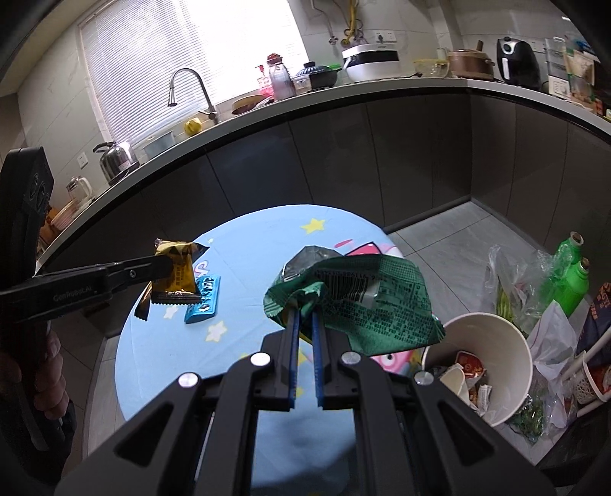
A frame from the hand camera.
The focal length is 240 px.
**Question:** Quick check: how far is the spot at pixel (x=153, y=290) from the spot at pixel (x=286, y=450) in centimeters? Answer in JSON.
**Answer:** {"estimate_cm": 20}

**Question:** Check which of the spot at pixel (x=245, y=197) and the spot at pixel (x=153, y=290) is farther from the camera. Answer in JSON.
**Answer:** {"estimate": "spot at pixel (x=245, y=197)"}

**Question:** Could you check which is nearer to the camera, the spot at pixel (x=347, y=400) or the spot at pixel (x=286, y=450)? Answer in JSON.
**Answer:** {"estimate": "spot at pixel (x=347, y=400)"}

